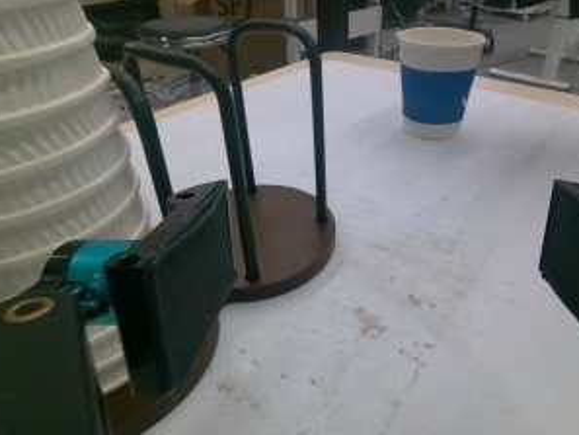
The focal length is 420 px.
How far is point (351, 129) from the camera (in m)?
0.433
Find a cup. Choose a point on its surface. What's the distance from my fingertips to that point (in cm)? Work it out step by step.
Where the fingertips would meet: pixel (387, 228), depth ~ 11.4 cm
Cup: pixel (441, 51), depth ~ 35.9 cm
Ahead = object depth - fingertip depth = 35.9 - 11.4 = 24.5 cm
Right of the fingertips ~ 6.7 cm
Down from the fingertips ~ -13.4 cm
Straight-line distance = sqrt(ahead**2 + right**2 + down**2) = sqrt(24.5**2 + 6.7**2 + (-13.4)**2) = 28.7 cm
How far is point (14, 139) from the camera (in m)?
0.119
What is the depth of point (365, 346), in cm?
21.1
